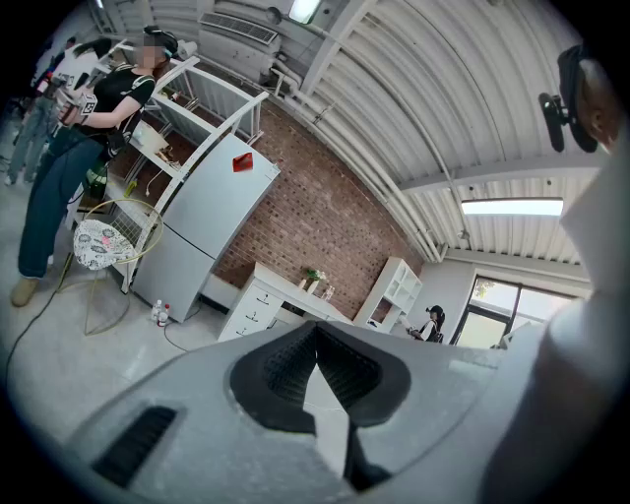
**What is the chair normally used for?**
It is used for sitting on.

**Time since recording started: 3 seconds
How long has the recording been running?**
3 seconds

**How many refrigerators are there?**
One

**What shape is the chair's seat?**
Round

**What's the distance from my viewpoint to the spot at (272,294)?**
1.23 m

